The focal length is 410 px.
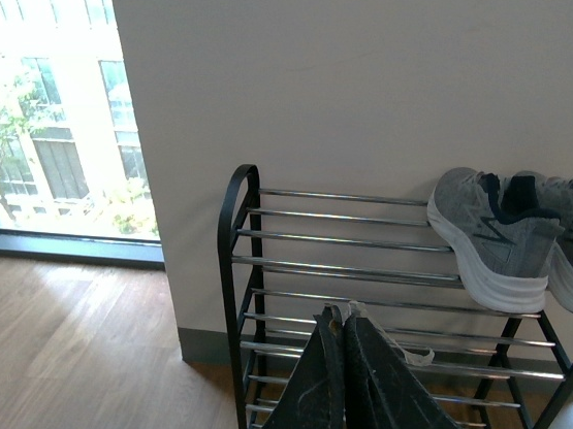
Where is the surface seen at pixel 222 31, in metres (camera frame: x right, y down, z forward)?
(-0.082, -0.235, 0.538)

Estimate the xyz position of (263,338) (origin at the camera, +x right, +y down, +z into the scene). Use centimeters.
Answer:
(-4.4, 24.1, 78.9)

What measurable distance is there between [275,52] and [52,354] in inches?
34.12

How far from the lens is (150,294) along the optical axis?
3.744 feet

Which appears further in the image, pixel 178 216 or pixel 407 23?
pixel 178 216

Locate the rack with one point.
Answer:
(243, 287)

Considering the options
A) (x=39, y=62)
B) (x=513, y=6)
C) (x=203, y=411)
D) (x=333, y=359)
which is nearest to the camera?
(x=333, y=359)

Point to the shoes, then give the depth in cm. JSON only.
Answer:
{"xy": [494, 235], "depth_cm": 39.2}

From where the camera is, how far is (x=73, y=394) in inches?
34.14

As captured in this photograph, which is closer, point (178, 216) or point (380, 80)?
point (380, 80)

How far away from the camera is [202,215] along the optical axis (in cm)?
68.5

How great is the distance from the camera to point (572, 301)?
1.284 feet

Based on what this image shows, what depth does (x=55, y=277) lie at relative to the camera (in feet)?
3.947

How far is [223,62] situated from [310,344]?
21.06 inches

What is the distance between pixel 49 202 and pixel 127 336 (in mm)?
540

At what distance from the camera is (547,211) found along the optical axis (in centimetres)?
35.1

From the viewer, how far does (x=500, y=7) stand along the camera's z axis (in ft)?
1.560

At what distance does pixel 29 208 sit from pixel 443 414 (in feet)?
4.876

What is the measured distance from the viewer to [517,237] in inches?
14.50
